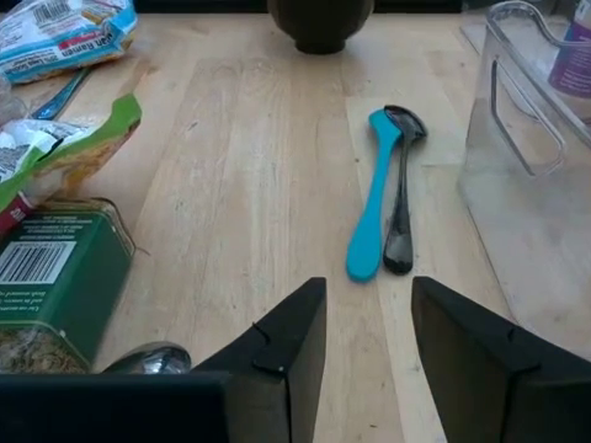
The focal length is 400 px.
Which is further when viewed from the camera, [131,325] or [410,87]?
[410,87]

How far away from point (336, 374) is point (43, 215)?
6.17 inches

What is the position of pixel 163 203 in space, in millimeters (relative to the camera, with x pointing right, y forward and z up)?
(-85, 264, 11)

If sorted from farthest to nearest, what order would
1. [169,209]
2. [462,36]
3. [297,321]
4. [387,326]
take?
1. [462,36]
2. [169,209]
3. [387,326]
4. [297,321]

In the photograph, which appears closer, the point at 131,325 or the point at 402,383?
the point at 402,383

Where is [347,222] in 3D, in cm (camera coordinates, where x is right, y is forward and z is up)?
(3.3, 24.6, 0.0)

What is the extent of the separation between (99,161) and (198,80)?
0.659 feet

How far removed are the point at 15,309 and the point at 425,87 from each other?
13.57 inches

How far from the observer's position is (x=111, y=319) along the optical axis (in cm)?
20.5

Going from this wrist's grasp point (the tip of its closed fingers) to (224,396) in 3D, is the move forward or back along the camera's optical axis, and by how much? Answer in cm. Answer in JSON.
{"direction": "back", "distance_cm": 7.2}

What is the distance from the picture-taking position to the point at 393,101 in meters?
0.347

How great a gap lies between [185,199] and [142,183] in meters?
0.037

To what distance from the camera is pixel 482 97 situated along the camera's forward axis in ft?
0.701

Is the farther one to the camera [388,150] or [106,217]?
[388,150]

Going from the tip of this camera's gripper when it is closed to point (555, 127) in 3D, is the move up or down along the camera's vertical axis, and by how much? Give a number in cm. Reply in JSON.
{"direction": "up", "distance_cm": 5.5}

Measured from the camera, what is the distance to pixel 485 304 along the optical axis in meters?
0.200

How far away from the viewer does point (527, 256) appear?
22.0 cm

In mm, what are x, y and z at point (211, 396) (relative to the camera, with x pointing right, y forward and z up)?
(-7, 35, -15)

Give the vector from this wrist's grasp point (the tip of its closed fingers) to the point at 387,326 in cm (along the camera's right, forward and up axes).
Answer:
(2.6, 8.7, -3.3)

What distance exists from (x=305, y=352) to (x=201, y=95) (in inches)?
13.12

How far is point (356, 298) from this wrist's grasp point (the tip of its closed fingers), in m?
0.102

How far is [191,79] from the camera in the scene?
384 mm

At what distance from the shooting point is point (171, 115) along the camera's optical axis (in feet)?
1.118

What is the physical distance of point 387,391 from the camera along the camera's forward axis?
6.77 inches

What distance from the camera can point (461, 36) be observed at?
447 mm

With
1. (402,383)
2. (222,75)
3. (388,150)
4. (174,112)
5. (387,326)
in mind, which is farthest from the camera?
(222,75)

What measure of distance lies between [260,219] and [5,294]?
129 millimetres
